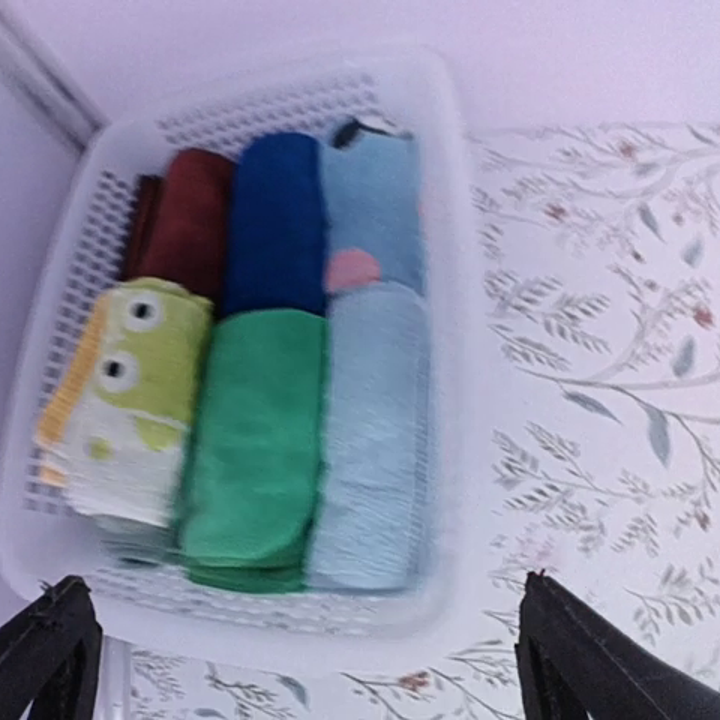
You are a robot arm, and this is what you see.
Considering only the image's vertical axis, to reach the green cloth roll, which way does the white perforated plastic basket at (312, 630) need to move?
up
Horizontally in the frame, is the green cloth roll to the right or left of the hand?
left
Moving the gripper 200 mm ahead, are its fingertips carried past the green cloth roll? Answer yes or no.
Yes
